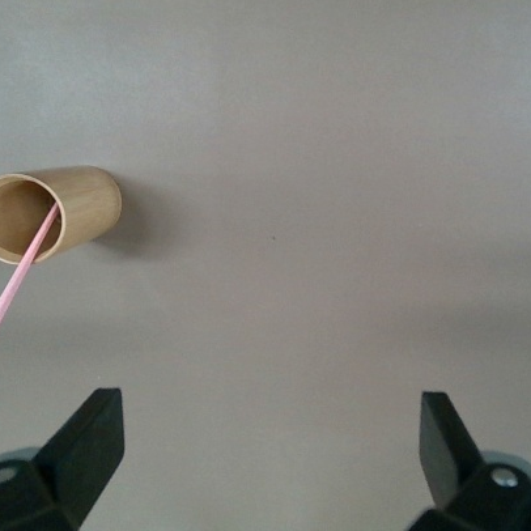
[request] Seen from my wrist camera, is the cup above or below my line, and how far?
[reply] Up by 35 millimeters
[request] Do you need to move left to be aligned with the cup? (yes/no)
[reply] Yes
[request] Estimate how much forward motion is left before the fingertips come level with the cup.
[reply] 314 millimeters
